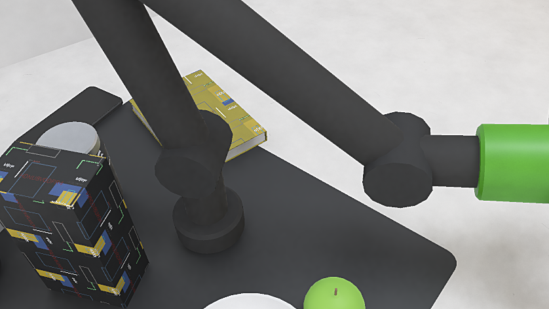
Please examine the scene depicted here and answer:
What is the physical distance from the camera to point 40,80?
0.816m

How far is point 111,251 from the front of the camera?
0.475 meters

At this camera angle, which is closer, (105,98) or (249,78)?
(249,78)

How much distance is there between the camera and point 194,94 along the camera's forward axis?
744mm

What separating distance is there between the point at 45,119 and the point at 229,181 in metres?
0.305

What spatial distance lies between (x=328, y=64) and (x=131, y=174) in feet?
1.197

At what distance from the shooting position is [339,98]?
1.358ft

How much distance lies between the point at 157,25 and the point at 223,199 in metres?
0.496

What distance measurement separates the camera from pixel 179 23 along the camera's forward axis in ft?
1.226

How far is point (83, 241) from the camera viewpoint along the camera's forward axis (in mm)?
439

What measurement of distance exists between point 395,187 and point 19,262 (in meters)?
0.433

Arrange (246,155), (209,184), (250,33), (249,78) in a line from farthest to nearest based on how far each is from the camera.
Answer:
1. (246,155)
2. (209,184)
3. (249,78)
4. (250,33)

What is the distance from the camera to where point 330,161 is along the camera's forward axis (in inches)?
26.21

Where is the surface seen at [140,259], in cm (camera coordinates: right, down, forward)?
(-14.6, 11.4, 54.0)

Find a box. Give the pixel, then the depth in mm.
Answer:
(67, 221), 420 mm

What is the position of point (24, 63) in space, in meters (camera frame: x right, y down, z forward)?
(-0.428, -0.156, 0.851)

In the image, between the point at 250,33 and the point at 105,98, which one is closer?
the point at 250,33

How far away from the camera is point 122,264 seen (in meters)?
0.502
